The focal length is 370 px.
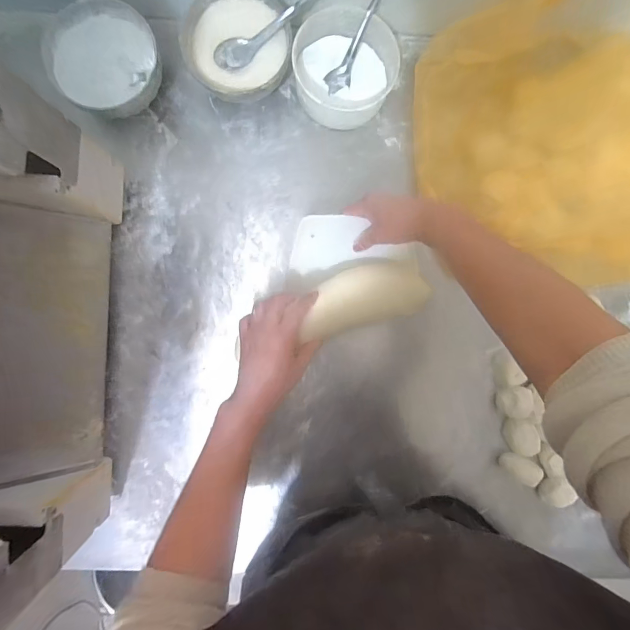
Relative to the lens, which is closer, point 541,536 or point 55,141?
point 55,141

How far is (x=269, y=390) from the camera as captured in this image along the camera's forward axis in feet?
1.390

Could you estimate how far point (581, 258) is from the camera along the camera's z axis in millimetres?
546

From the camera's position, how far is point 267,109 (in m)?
0.536

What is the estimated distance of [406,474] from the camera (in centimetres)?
53.5

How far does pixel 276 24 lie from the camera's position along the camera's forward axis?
0.482m

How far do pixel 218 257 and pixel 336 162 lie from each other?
0.217 metres

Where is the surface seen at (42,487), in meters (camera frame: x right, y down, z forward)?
(-0.296, 0.187, 0.408)

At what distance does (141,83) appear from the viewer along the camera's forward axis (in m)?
0.473

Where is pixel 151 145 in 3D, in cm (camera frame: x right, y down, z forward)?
(-23.6, -24.3, 53.4)

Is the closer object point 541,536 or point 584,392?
point 584,392

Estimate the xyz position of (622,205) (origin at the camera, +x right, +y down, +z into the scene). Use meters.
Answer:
(0.439, -0.156, 0.530)

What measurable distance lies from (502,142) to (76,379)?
655 millimetres

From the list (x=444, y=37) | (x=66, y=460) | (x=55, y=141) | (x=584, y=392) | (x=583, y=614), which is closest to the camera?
(x=583, y=614)

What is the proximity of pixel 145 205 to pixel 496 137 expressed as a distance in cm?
51.3

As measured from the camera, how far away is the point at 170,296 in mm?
530

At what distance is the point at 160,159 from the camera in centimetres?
53.3

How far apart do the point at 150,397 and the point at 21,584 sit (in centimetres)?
22.8

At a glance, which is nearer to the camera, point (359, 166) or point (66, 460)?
point (66, 460)

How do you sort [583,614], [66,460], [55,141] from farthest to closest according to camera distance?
[66,460] > [55,141] > [583,614]

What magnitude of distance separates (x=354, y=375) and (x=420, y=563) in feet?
1.015

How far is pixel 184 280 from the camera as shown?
1.741 ft

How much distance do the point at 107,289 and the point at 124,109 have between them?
23.6cm
